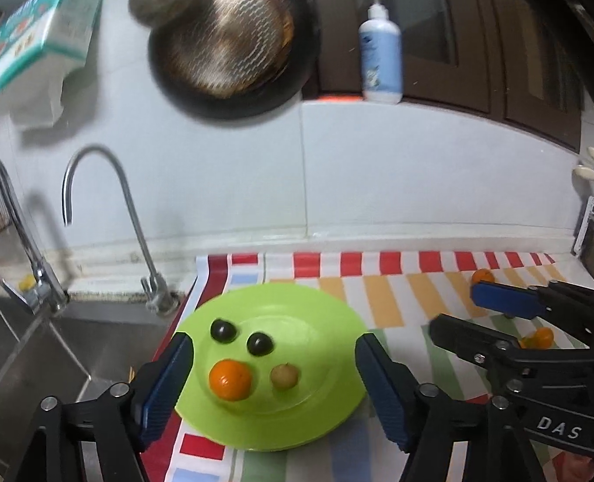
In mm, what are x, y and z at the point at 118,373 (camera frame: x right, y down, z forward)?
(-353, 258, 399)

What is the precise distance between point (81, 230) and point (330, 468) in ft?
1.824

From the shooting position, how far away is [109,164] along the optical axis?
13.72 inches

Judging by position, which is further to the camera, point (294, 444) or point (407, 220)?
point (407, 220)

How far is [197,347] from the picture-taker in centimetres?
26.8

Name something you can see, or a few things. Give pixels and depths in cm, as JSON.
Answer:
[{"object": "small orange mandarin", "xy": [230, 380], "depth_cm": 20.6}, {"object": "tan-yellow fruit", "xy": [285, 376], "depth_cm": 22.3}, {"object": "round lime-green plastic plate", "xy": [321, 425], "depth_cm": 18.4}]

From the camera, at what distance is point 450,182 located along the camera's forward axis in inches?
15.03

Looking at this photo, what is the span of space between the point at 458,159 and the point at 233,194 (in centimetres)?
36.2

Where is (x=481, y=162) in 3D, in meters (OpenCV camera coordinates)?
(0.314, -0.140, 0.363)

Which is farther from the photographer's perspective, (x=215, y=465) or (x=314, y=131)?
(x=314, y=131)

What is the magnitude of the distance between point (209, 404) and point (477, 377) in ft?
0.935

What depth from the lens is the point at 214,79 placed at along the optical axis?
0.891 ft

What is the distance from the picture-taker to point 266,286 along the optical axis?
13.89 inches

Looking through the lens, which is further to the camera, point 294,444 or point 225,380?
point 225,380

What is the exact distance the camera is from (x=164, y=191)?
380mm

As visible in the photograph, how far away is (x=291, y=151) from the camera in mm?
362

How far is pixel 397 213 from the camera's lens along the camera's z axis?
0.410 m

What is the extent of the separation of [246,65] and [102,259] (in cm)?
42.9
